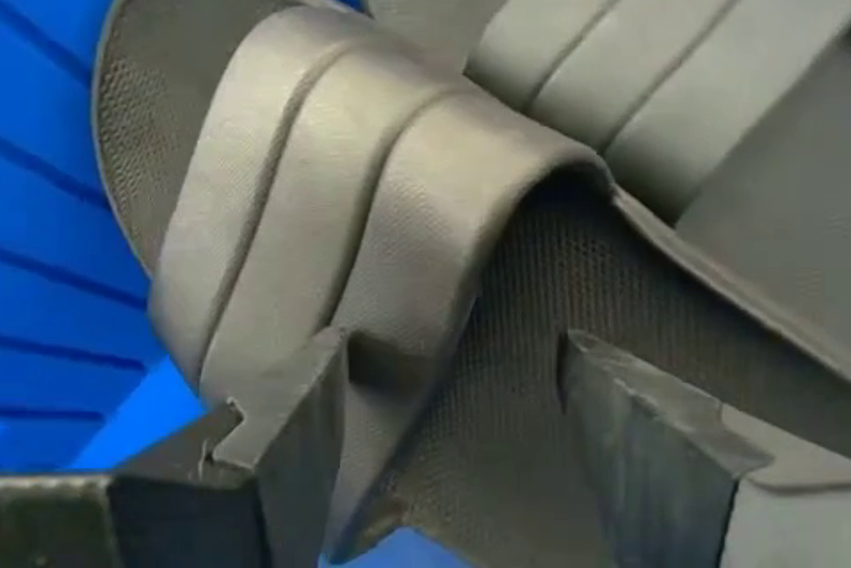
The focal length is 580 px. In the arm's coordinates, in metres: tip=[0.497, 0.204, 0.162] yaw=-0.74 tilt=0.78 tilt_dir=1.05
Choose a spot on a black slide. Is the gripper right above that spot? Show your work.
Black slide: at (364, 194)
Spot straight below the gripper: (455, 353)
Gap right in the picture ~ -0.013 m
Gap up in the picture ~ 0.026 m
Picture right, in the arm's axes = (cos(yaw), sin(yaw)) = (cos(-0.74), sin(-0.74)) = (0.738, -0.674)
Picture up, in the arm's axes = (-sin(yaw), cos(yaw)) = (0.674, 0.738)
Move = gap right * picture right + gap up * picture up = -0.013 * (0.738, -0.674) + 0.026 * (0.674, 0.738) = (0.008, 0.028) m
Target = tip + move = (0.497, 0.204) + (0.008, 0.028) = (0.505, 0.232) m
Distance to move = sqrt(0.008**2 + 0.028**2) = 0.029 m
Lined up (within 0.02 m)? 0.029 >= 0.02, so no
